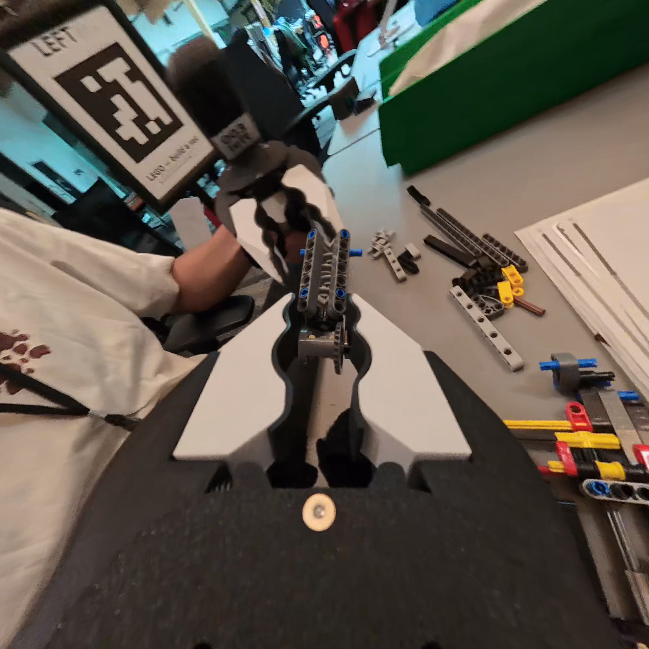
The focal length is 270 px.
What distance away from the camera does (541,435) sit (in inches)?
5.96

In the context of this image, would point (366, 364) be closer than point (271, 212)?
Yes

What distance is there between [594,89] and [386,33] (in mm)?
1109

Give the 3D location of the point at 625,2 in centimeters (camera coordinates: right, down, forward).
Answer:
(26.7, -28.6, 24.2)

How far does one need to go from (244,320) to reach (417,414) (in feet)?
1.452

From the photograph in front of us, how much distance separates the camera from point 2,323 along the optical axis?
0.262 meters

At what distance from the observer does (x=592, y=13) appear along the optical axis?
0.248 m

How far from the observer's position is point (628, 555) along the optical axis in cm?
11.4

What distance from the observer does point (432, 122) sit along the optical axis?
1.085 feet

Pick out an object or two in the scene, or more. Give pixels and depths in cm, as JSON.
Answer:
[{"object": "green box", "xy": [491, 105], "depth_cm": 31.4}, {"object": "dark grey lego sub-assembly", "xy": [323, 277], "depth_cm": 15.4}, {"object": "grey table", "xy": [382, 196], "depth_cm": 40.2}, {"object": "light grey beam", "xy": [484, 327], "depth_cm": 20.4}]

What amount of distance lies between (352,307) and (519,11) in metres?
0.366

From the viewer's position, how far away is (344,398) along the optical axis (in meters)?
0.242

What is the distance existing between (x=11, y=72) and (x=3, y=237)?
33.6cm

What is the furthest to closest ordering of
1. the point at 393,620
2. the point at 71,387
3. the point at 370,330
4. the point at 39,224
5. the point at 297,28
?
the point at 297,28, the point at 39,224, the point at 71,387, the point at 370,330, the point at 393,620

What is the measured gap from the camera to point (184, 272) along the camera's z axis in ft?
1.515

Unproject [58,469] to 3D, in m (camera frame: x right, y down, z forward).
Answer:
(-0.235, 0.128, 0.240)

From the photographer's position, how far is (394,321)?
261 millimetres

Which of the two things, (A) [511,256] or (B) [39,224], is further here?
(B) [39,224]
